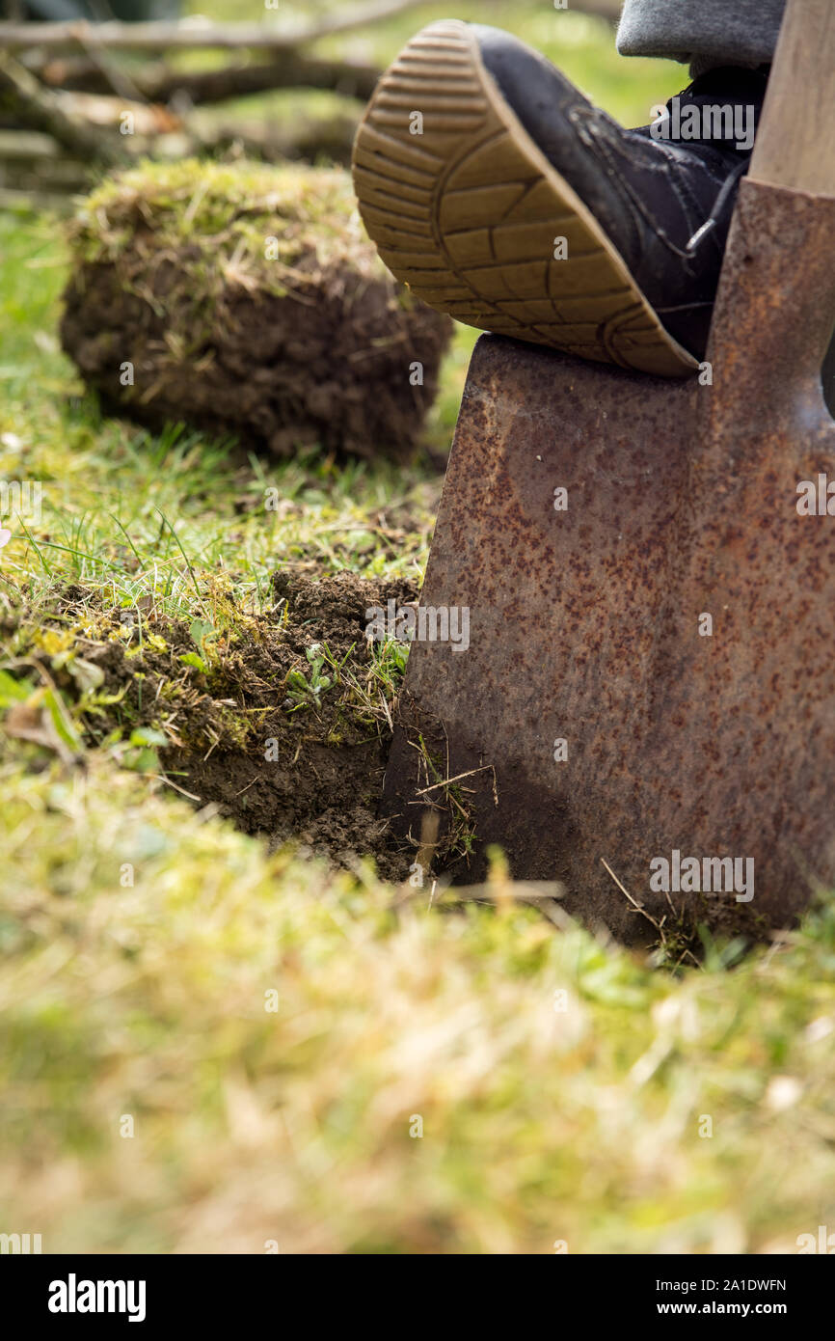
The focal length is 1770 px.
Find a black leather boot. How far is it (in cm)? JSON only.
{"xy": [552, 198], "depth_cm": 61.1}
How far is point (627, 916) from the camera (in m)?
0.687
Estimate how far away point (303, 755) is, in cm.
74.0
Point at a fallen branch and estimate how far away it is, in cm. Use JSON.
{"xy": [217, 78], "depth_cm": 158.5}
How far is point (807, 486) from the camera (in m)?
0.653
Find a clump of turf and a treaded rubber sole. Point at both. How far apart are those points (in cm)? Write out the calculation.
Clump of turf: at (248, 310), depth ≈ 101.2 cm
Treaded rubber sole: at (492, 215), depth ≈ 61.9 cm
Offset in the image plane ≈ 13.1 cm
Depth offset = 101.2 - 61.9 = 39.3 cm
Total distance = √(offset in the image plane² + depth offset²) = √(13.1² + 39.3²) = 41.4 cm
